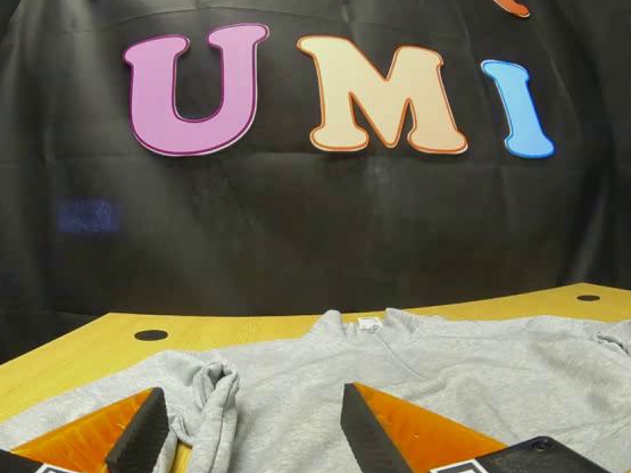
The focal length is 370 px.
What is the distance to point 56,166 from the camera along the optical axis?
0.578 m

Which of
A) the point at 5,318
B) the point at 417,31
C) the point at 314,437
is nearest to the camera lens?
the point at 314,437

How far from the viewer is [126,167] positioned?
60.6 centimetres

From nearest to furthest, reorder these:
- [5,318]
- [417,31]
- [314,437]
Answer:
[314,437] < [5,318] < [417,31]

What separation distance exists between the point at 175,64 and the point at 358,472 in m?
0.764

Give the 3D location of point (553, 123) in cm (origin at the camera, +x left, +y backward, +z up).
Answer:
(-58.8, -70.4, 29.7)

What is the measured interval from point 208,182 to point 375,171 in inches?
12.24

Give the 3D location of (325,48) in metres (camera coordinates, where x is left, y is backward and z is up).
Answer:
(-0.036, -0.651, 0.431)

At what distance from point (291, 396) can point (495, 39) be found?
3.082 ft

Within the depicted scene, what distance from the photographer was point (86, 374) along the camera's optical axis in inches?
12.86

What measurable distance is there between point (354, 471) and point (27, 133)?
2.747 ft

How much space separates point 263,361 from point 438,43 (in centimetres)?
80.2

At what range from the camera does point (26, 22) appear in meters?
0.532

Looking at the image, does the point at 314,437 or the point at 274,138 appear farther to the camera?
the point at 274,138

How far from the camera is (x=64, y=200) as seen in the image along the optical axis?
58.5 centimetres

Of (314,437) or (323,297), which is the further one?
(323,297)

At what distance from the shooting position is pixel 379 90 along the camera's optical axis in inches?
26.22

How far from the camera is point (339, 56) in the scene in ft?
2.149

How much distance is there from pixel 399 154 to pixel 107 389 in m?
0.638

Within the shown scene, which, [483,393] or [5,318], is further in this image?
[5,318]

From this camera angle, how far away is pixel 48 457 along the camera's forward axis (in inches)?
2.38

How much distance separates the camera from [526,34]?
70.5cm

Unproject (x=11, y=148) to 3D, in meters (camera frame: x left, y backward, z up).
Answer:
(0.621, -0.541, 0.212)
